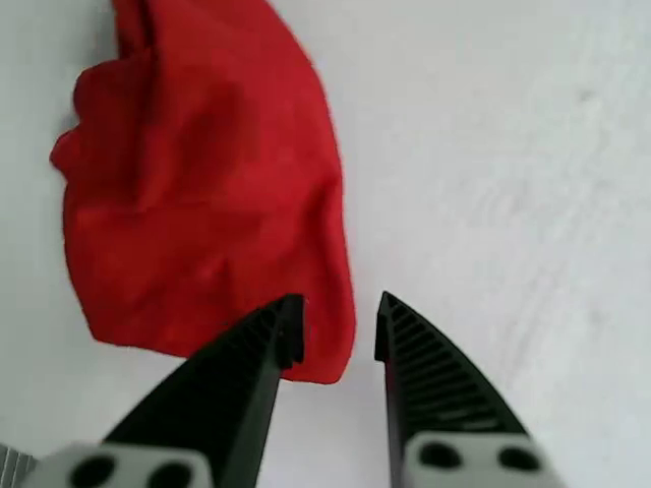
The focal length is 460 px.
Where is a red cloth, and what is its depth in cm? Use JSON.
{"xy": [197, 162], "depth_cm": 20.9}
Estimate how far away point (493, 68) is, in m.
0.224
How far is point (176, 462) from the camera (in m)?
0.073
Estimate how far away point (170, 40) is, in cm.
19.2
